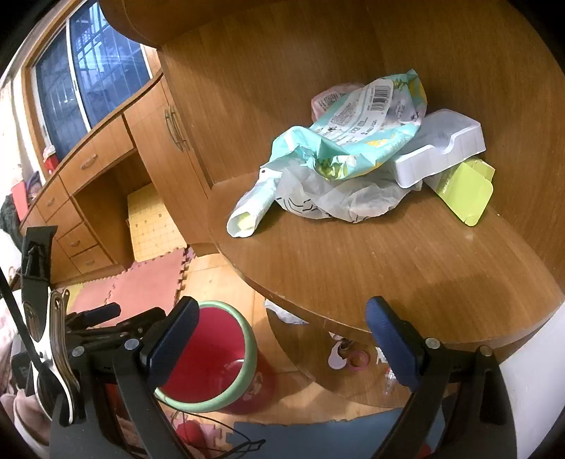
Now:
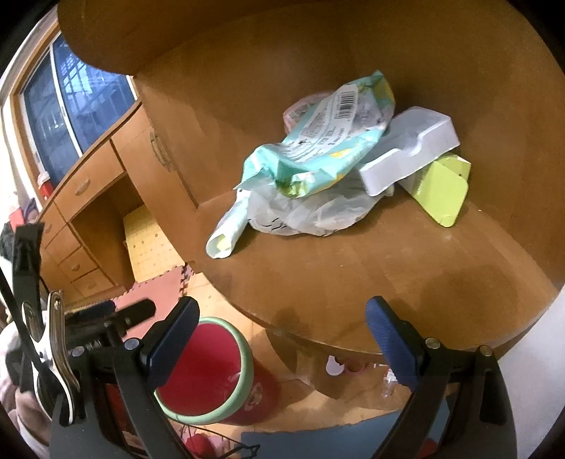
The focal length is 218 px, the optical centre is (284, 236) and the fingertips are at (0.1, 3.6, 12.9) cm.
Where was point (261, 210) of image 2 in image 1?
[295, 190]
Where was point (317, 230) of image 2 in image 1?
[349, 215]
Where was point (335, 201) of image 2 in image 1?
[369, 188]
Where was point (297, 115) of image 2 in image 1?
[325, 103]
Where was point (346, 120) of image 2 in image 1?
[379, 113]
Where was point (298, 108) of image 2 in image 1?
[327, 96]
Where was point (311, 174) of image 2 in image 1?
[352, 157]
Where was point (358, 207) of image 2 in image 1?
[390, 197]
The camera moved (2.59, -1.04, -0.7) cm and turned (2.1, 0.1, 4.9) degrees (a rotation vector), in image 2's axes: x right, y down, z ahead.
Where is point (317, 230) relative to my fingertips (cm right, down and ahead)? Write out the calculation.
Match in image 1: (349, 215)
Lens distortion: small
Without the rotation = (349, 215) rotated by (-2.1, -0.1, -4.9) degrees = (347, 218)
Parallax in x = 347 − 317 = 30 px
Pixels from centre = 347 − 284 = 63 px
Depth = (focal length × move right − pixels from centre × move ahead) ÷ parallax = (218 × 2.59 − 63 × (-0.7)) ÷ 30 = (564.62 − (-44.1)) ÷ 30 = 608.72 ÷ 30 = 20.3 cm
Right of the camera = (x − centre x) × depth ÷ focal length = (317 − 284) × 20.3 ÷ 218 = 3.1 cm
Down from the camera = (y − centre y) × depth ÷ focal length = (230 − 236) × 20.3 ÷ 218 = -0.6 cm
Offset = (right, down, depth) − fingertips = (3.1, -0.6, 20.3) − (0.1, 3.6, 12.9) = (3.0, -4.2, 7.4) cm
If I closed now, would that point be between the fingertips? no
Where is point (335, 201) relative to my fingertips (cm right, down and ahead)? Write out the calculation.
Match in image 1: (369, 188)
Lens distortion: too large to triangulate
Estimated depth ≈ 18.8 cm
Right of the camera ≈ 4.6 cm
Down from the camera ≈ -3.1 cm
Offset = (right, down, depth) − fingertips = (4.6, -3.1, 18.8) − (0.1, 3.6, 12.9) = (4.5, -6.7, 5.9) cm
If I closed now, would that point be between the fingertips? no
